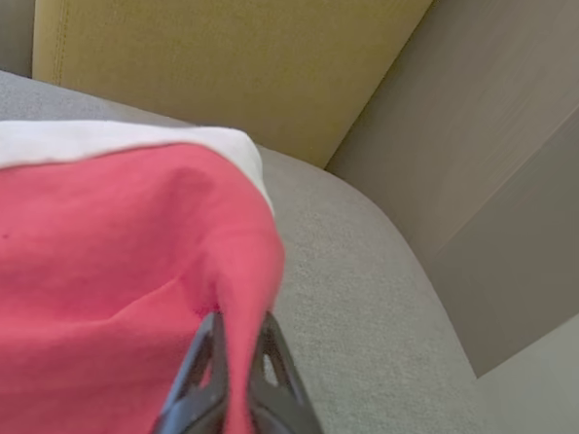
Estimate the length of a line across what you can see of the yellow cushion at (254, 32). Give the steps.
Actual size ~ 31.4 cm
Endpoints: (35, 32), (411, 32)
Apparent size = 411 - 35 = 376 px
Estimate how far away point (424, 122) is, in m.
0.408
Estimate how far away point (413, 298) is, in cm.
30.2
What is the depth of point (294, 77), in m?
0.411
